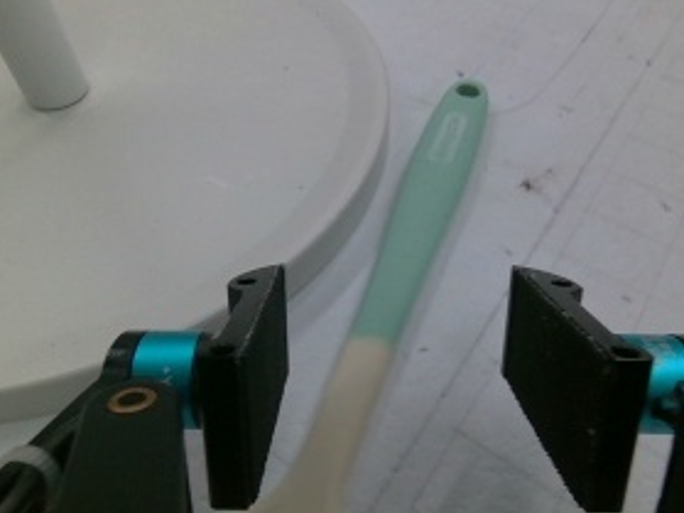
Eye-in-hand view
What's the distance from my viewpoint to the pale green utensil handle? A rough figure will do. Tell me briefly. About 16 cm.
